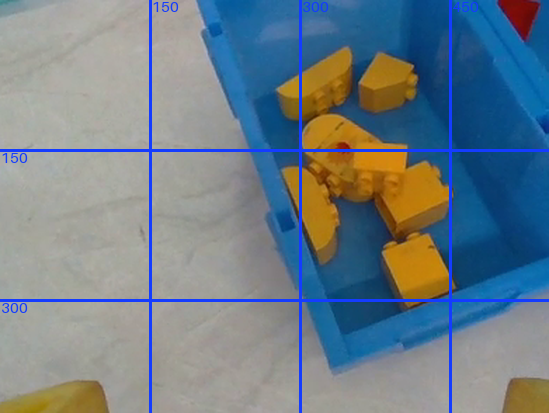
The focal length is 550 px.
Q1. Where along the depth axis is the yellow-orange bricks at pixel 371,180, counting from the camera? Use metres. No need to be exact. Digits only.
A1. 0.33

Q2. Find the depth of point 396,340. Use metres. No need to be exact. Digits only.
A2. 0.30

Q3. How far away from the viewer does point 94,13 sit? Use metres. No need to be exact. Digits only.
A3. 0.51

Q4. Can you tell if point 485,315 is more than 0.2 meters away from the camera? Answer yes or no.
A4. yes

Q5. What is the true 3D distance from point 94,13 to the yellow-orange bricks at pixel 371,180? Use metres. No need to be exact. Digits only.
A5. 0.33

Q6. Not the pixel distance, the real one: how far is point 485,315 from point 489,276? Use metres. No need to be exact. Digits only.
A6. 0.04

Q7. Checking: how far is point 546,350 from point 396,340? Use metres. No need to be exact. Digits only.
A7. 0.11

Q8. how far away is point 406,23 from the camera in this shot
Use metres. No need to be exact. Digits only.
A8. 0.40

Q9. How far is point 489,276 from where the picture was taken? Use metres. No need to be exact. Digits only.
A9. 0.35

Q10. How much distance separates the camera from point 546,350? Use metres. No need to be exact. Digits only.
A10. 0.33

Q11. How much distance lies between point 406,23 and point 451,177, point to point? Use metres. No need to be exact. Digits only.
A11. 0.12

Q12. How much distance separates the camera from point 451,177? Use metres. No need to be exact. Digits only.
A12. 0.39

